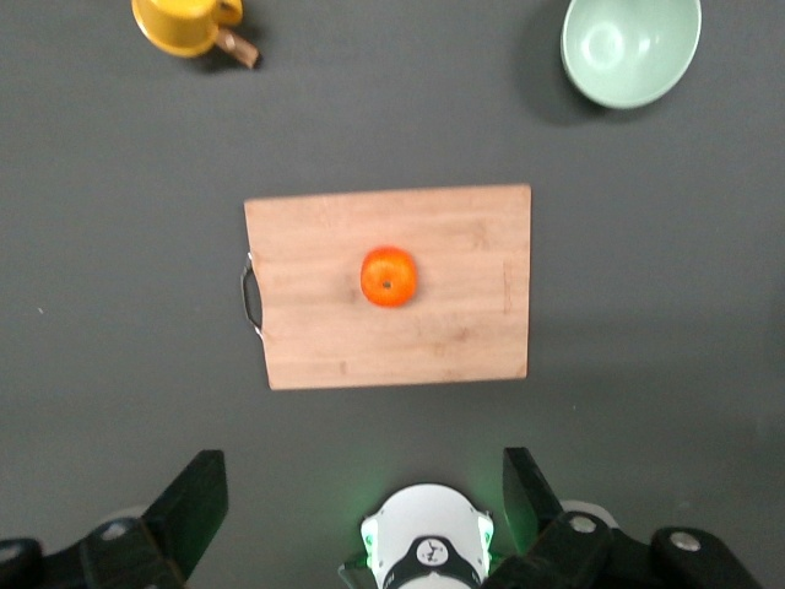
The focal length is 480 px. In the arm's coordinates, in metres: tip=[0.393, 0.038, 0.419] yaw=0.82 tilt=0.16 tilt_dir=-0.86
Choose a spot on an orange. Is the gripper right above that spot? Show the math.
Orange: at (389, 276)
Going straight down, the gripper lands at: (392, 275)
Offset right in the image: about -0.002 m
Offset up in the image: about -0.001 m
Image right, in the arm's axes = (cos(yaw), sin(yaw)) = (cos(0.82), sin(0.82)) = (0.682, 0.731)
Image up, in the arm's axes = (-sin(yaw), cos(yaw)) = (-0.731, 0.682)
Move = offset right * image right + offset up * image up = -0.002 * (0.682, 0.731) + (-0.001) * (-0.731, 0.682) = (-0.001, -0.002) m
Target = tip + move = (0.393, 0.038) + (-0.001, -0.002) = (0.392, 0.036) m
Length of the move = sqrt((-0.001)^2 + (-0.002)^2) = 0.002 m
Lined up (within 0.02 m)? 0.002 < 0.02, so yes
